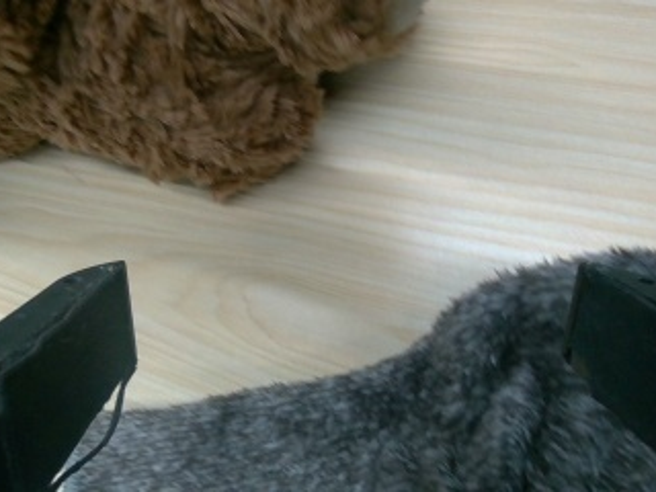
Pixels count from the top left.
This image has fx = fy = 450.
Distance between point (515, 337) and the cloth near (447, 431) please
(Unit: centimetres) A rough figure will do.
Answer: around 4 centimetres
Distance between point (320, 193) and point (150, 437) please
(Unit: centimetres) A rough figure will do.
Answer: around 13 centimetres
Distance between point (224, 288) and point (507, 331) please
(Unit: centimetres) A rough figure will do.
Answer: around 12 centimetres
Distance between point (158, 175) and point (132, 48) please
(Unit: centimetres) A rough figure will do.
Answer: around 7 centimetres
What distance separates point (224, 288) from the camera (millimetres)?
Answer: around 208 millimetres
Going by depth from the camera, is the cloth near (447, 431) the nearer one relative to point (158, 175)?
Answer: yes
